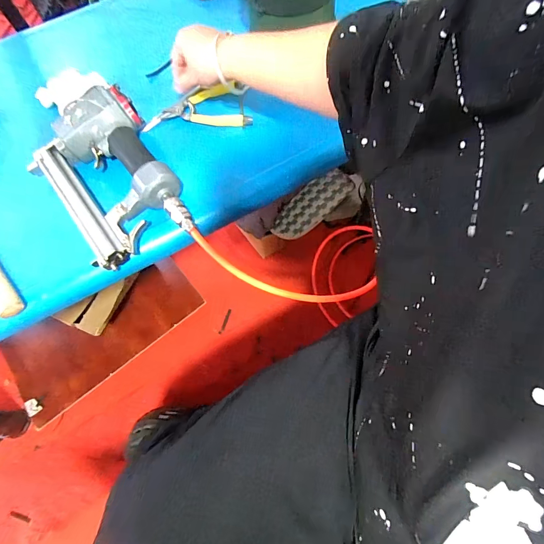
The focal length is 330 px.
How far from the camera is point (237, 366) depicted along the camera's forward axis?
84.3cm

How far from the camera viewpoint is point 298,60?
366 millimetres

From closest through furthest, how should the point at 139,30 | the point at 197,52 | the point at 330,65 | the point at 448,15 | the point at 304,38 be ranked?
the point at 448,15 → the point at 330,65 → the point at 304,38 → the point at 197,52 → the point at 139,30

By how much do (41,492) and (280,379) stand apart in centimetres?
77.7

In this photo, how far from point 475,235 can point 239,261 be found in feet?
2.785

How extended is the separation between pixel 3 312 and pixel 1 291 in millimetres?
25

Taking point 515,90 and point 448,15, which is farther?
point 448,15

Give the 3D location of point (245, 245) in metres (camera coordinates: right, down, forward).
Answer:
(-0.083, -0.083, 1.016)

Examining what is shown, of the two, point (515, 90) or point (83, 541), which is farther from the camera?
point (83, 541)

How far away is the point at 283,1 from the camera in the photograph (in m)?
0.483

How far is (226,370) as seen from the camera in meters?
0.834

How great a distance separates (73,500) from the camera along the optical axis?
2.417 feet

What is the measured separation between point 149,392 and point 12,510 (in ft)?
1.240

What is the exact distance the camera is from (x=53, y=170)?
1.441ft

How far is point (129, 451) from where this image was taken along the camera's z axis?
2.277 feet

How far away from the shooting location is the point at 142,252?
42.6 cm

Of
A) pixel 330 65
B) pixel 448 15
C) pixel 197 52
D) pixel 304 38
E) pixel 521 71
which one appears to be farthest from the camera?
pixel 197 52

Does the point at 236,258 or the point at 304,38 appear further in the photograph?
the point at 236,258

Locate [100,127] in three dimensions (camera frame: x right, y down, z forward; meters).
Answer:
(-0.236, -0.200, 0.454)

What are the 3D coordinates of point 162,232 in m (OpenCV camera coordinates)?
(-0.143, -0.052, 0.431)

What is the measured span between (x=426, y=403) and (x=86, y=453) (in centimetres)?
86.2

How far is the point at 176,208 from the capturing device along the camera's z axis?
39.9 cm

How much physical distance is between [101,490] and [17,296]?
580mm
